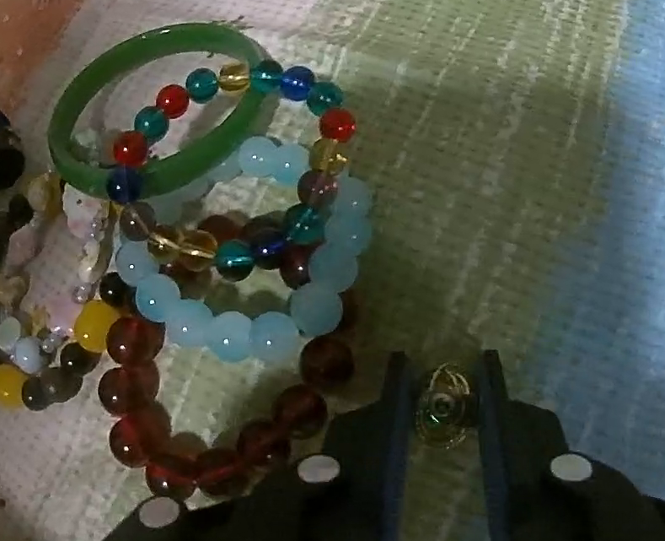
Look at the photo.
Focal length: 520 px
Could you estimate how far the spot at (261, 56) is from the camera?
Approximately 15.3 cm

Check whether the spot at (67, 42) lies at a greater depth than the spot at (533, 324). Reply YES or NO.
YES

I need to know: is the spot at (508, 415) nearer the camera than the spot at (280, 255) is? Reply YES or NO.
YES

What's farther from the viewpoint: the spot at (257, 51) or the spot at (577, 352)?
The spot at (257, 51)

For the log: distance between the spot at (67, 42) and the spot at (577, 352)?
Approximately 22.3 cm

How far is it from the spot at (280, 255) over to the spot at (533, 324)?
Approximately 6.3 cm

